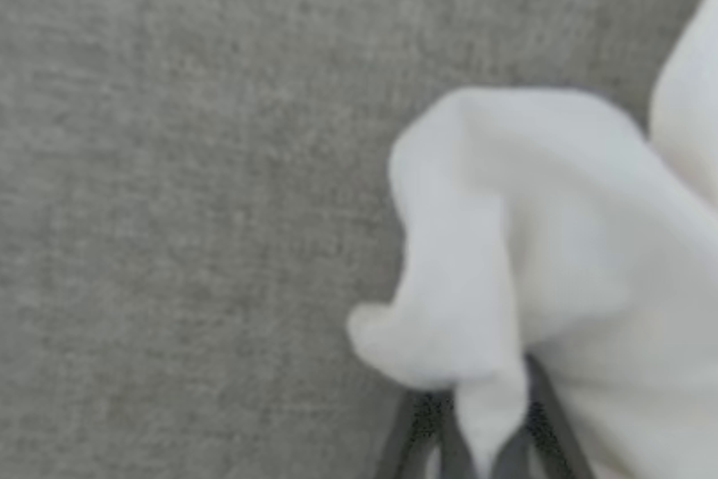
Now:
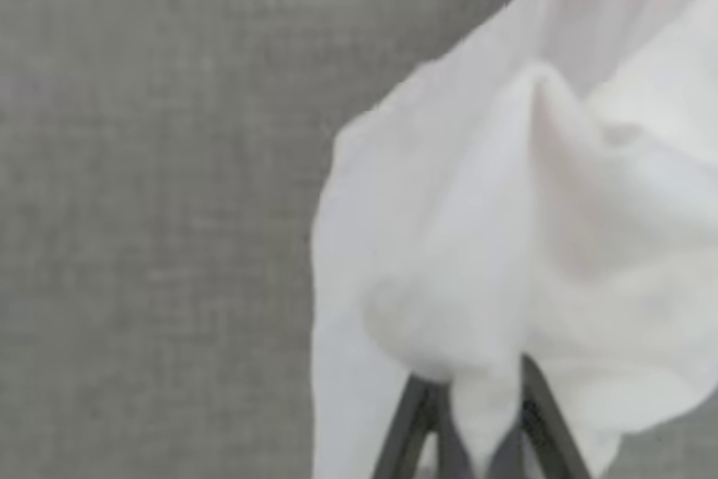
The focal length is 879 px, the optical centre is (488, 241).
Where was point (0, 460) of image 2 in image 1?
out of view
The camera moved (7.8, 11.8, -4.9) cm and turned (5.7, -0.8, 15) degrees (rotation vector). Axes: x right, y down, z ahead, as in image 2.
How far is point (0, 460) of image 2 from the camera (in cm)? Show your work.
Match in image 1: out of view, so can't triangulate
Depth ≈ 15.6 cm
